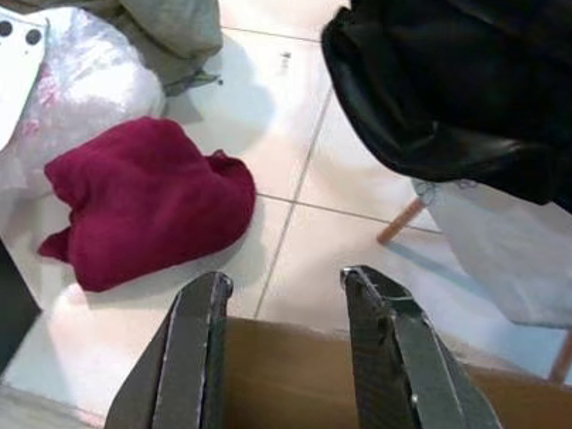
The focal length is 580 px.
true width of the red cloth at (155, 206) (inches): 12.9
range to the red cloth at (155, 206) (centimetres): 91.0
